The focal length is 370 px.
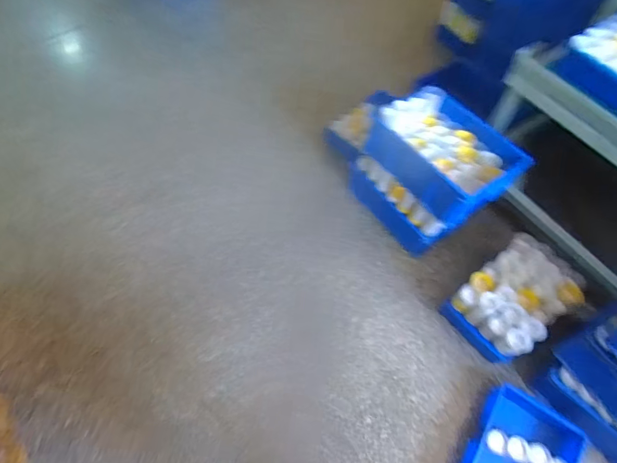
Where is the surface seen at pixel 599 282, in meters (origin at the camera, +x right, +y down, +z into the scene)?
(1.047, 0.182, 1.326)

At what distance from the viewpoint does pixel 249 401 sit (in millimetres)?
1230

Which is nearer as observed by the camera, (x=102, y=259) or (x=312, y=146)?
(x=102, y=259)

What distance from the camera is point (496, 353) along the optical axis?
47.81 inches

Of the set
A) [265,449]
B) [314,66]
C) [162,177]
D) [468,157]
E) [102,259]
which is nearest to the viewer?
[265,449]

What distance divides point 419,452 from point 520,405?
1.153ft

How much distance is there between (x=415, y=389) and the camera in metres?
1.252

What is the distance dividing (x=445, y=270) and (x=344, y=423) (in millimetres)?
710

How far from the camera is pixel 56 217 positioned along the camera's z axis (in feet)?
5.194

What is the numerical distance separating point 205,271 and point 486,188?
3.479 ft

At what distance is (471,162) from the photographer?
131.6 centimetres

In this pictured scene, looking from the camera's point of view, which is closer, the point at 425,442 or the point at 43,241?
the point at 425,442

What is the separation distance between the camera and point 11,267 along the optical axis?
4.647ft

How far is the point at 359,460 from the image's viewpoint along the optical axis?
1147 mm

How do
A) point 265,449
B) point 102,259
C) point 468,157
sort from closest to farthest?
point 265,449 < point 468,157 < point 102,259

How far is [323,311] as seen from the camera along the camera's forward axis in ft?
4.565

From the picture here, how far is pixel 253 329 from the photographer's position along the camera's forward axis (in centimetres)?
135.2

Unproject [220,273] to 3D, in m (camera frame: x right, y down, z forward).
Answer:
(-0.353, 0.167, 1.459)

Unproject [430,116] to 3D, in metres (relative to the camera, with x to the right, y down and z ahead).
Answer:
(0.466, -0.436, 1.405)

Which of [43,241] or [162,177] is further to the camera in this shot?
[162,177]

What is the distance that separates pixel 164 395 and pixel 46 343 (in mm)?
482

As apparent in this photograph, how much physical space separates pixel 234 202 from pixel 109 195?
1.872 ft

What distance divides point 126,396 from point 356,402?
0.774 meters
